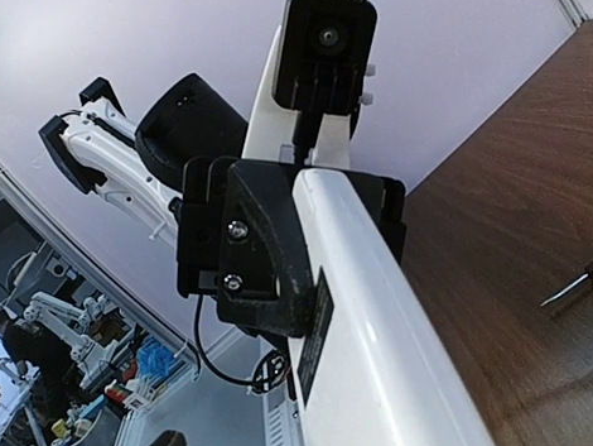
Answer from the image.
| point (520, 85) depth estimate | 644 millimetres |
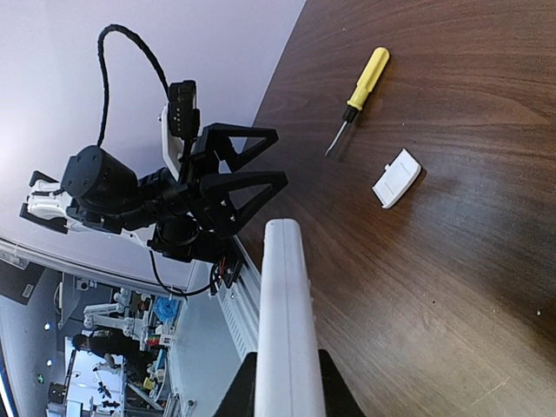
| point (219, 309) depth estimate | 546 millimetres |
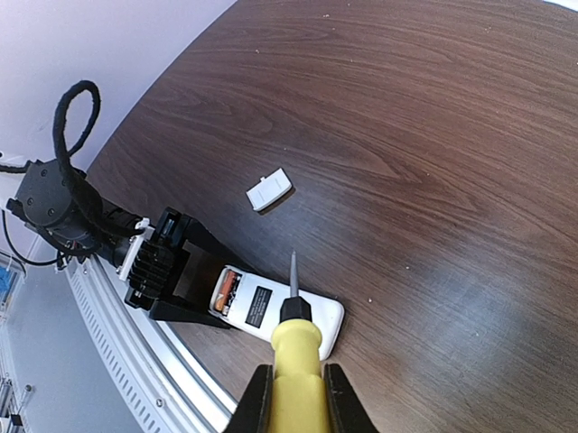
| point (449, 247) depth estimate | 239 millimetres |
